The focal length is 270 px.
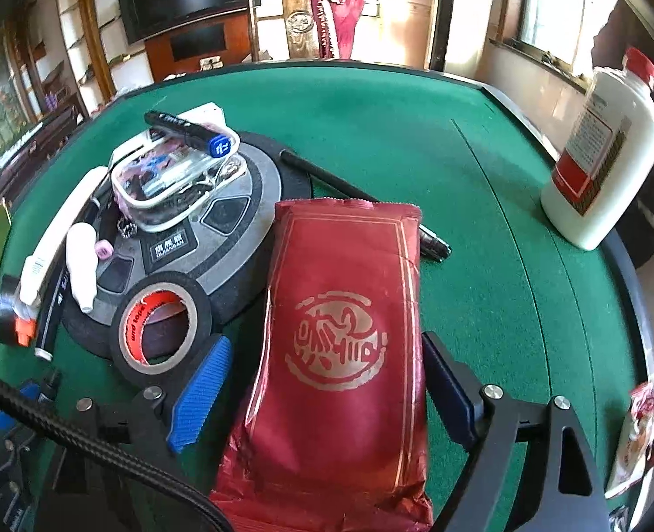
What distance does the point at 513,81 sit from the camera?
3.260ft

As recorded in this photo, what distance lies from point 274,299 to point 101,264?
0.15 m

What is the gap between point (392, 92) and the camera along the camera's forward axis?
315 mm

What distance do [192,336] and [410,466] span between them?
0.10 meters

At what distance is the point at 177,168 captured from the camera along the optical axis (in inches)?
5.85

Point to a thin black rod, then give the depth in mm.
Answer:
(335, 181), 180 mm

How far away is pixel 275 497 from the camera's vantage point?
0.06 m

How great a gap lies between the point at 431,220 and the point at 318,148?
0.379 ft

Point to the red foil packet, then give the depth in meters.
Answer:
[348, 342], 0.091 meters

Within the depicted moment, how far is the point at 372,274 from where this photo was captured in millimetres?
104

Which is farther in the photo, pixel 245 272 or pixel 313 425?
pixel 245 272

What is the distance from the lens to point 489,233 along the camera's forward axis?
6.46 inches

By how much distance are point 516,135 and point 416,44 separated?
5.627 ft

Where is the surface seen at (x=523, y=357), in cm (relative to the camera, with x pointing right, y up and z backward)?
(10.8, -5.0, -11.4)

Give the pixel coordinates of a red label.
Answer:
[606, 163]

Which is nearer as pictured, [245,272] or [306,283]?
[306,283]

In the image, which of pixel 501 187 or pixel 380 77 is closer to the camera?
pixel 501 187

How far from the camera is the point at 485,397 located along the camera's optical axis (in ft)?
0.22

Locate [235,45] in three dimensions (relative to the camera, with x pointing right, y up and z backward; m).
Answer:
(-0.684, 1.687, -1.461)

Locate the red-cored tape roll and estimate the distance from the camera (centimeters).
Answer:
(160,325), 12.3 centimeters

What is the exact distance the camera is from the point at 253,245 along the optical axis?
0.16m
